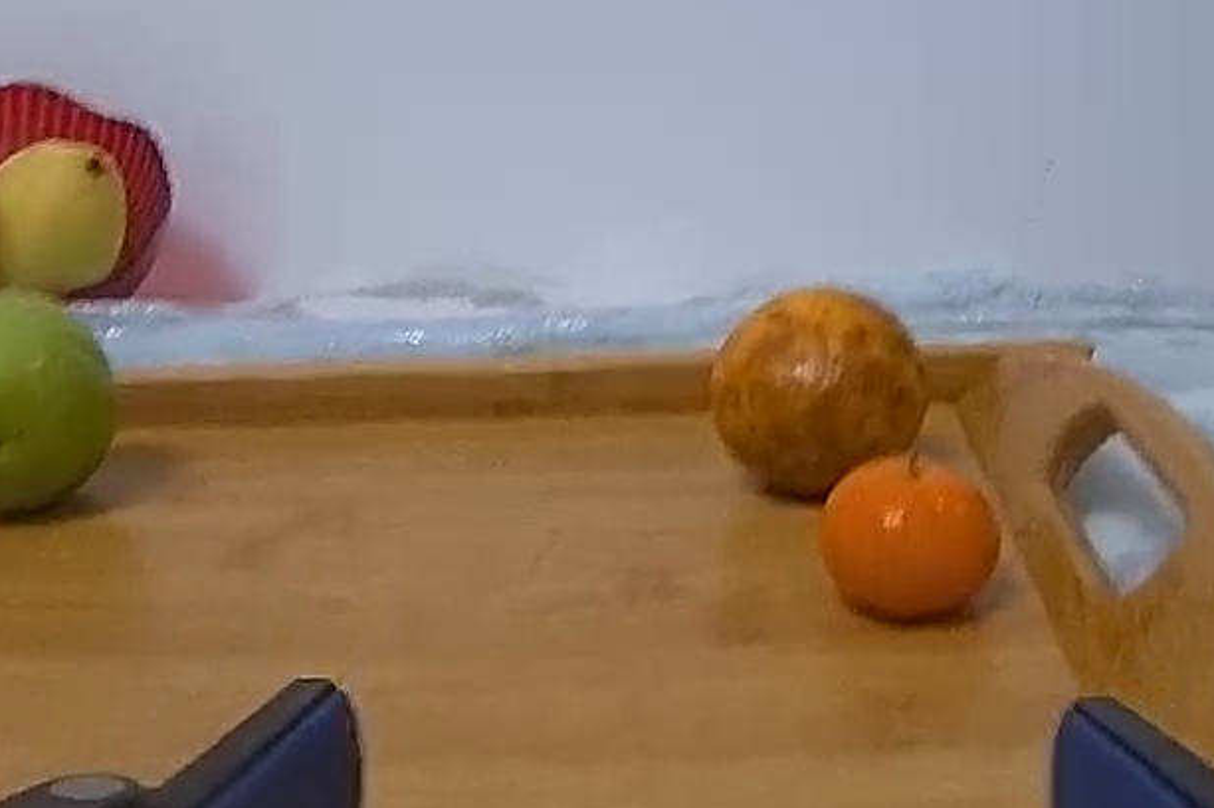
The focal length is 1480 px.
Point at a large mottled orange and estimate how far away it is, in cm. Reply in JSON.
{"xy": [820, 373], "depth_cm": 34.7}
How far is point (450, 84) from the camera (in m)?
0.791
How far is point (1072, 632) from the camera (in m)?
0.286
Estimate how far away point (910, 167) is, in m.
0.795
